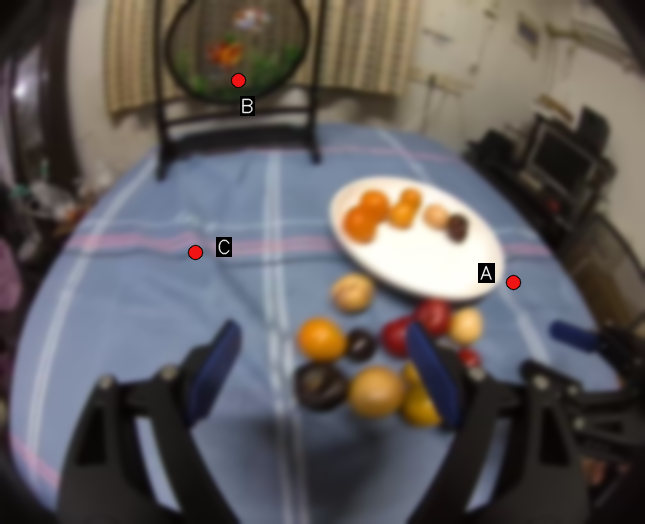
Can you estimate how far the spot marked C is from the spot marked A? Around 441 mm, point to point.
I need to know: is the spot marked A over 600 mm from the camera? no
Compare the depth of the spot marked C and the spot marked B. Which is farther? The spot marked B, it's more distant.
